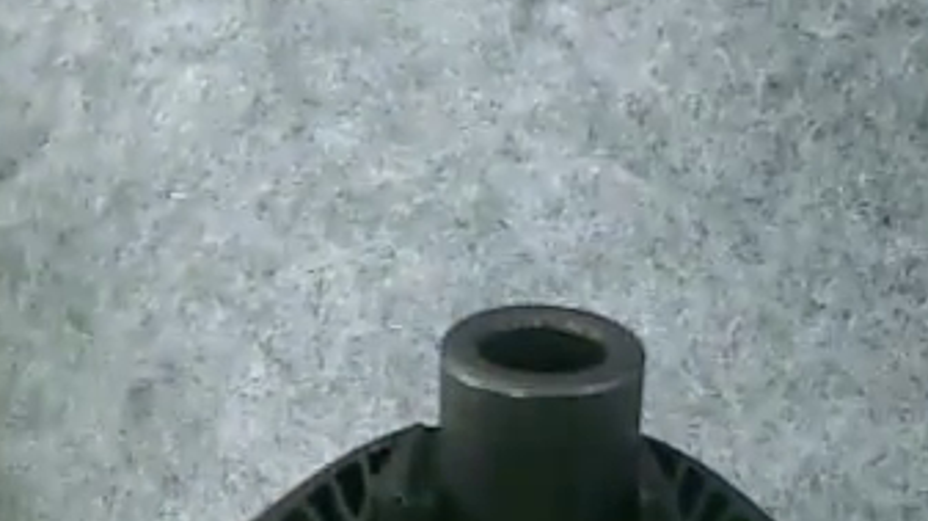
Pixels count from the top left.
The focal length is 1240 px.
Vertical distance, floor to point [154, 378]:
0.000 m
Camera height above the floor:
0.228 m
